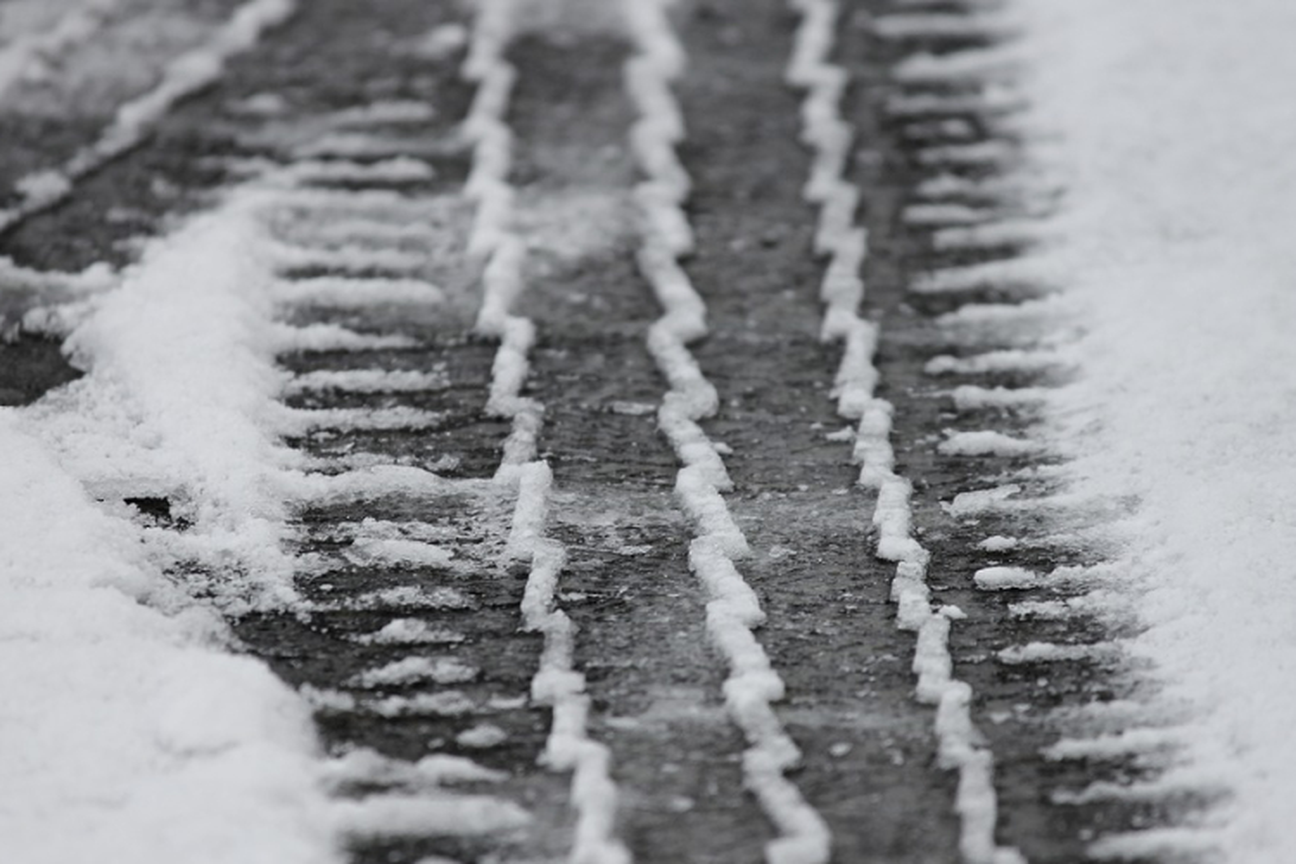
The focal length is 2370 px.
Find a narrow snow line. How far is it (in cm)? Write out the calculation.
Position in the image: (355, 292)
Edges: (272, 291), (443, 294)
Size in pixels = sqrt((443 - 272)**2 + (294 - 291)**2) = 171 px
Actual size ~ 5.5 cm
Distance = focal length * actual size / size in pixels = 2370 * 5.5 / 171 = 76.2 cm
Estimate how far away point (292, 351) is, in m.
0.732
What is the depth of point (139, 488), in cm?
65.5
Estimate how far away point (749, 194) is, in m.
0.828
